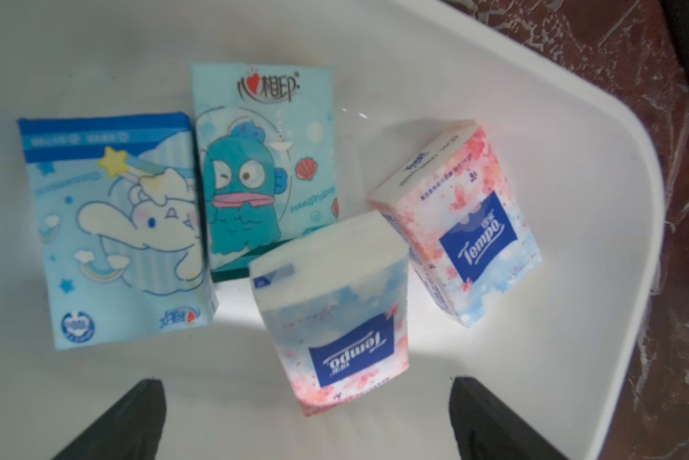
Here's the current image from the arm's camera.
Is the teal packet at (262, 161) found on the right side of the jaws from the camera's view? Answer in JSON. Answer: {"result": false}
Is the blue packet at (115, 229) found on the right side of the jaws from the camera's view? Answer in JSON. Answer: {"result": false}
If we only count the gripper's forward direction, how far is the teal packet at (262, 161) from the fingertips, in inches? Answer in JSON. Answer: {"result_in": 1.7}
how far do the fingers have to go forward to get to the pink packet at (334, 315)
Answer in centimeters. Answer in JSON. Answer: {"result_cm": 1.4}
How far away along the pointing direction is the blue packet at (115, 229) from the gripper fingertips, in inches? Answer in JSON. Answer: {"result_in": 1.0}
